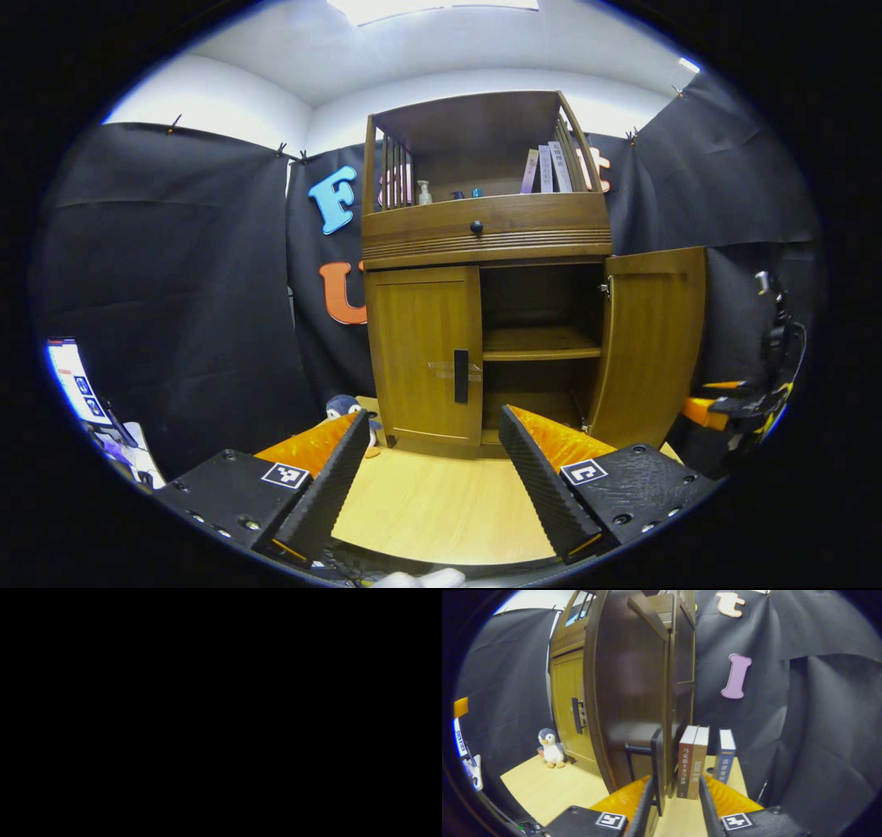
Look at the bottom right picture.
In terms of depth, which comes first from the camera: the plush penguin at x=551, y=748 or the spot at x=595, y=687? Tell me briefly.
The spot at x=595, y=687 is closer to the camera.
Less than 30 cm from the camera: is that where the spot at x=771, y=621 is? Answer yes or no.
no
What depth would a depth sensor at the camera report for the spot at x=701, y=698? No need to be exact. Tell me briefly.
It's roughly 87 cm from the lens.
